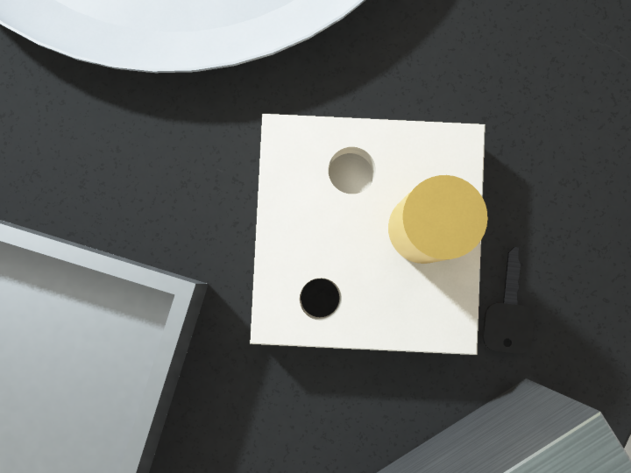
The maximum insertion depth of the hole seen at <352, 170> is 0.017 m.
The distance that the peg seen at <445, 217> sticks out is 0.056 m.
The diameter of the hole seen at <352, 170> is 0.021 m.
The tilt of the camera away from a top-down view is 4 degrees.
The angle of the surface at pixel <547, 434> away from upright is 0 degrees.
